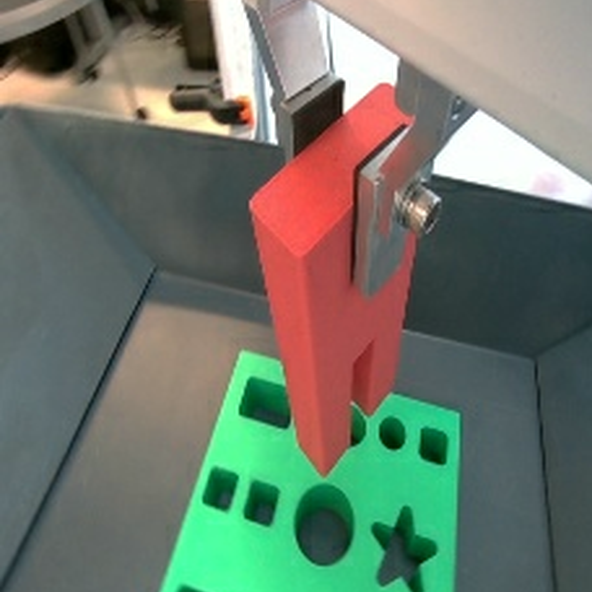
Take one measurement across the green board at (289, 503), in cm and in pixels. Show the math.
Real size ≈ 23.2 cm
Edge pixels: (192, 500), (454, 509)
Apparent size = √((454 − 192)² + (509 − 500)²) = 262 px
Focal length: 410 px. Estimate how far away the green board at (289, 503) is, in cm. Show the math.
Depth = focal length × real size ÷ apparent size = 410 × 23.2 ÷ 262 = 36.3 cm
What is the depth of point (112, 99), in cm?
196.0
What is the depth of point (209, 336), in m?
0.50
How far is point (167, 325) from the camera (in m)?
0.50
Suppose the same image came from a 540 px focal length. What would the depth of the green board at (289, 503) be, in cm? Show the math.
Depth = focal length × real size ÷ apparent size = 540 × 23.2 ÷ 262 = 47.8 cm
